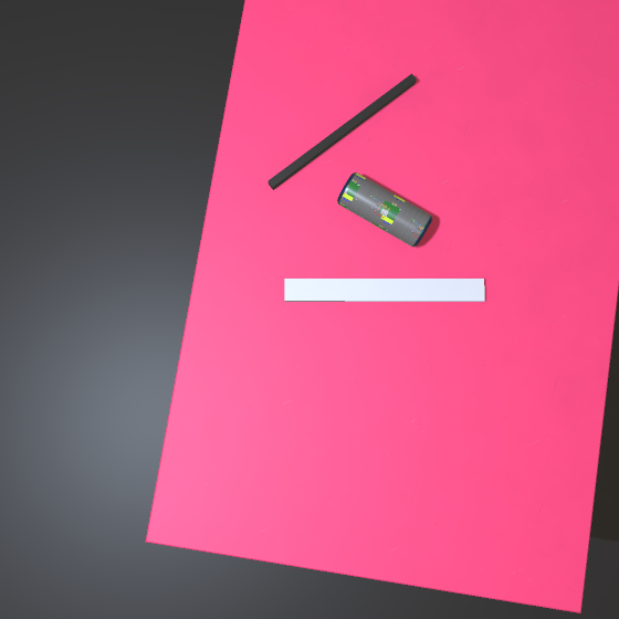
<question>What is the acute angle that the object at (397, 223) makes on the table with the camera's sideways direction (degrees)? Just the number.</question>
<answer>30</answer>
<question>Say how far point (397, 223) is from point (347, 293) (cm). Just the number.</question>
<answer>12.4</answer>
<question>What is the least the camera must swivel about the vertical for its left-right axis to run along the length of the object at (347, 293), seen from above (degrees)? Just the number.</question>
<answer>0</answer>
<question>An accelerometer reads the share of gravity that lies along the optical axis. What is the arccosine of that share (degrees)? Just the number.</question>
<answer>6</answer>
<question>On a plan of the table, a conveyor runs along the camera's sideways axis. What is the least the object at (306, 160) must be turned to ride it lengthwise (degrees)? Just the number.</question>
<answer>38</answer>
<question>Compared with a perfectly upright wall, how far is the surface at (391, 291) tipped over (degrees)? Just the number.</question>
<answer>90</answer>
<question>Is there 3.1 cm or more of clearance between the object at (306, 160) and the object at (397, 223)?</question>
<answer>yep</answer>
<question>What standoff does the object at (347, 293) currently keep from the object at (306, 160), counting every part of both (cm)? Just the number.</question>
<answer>13.6</answer>
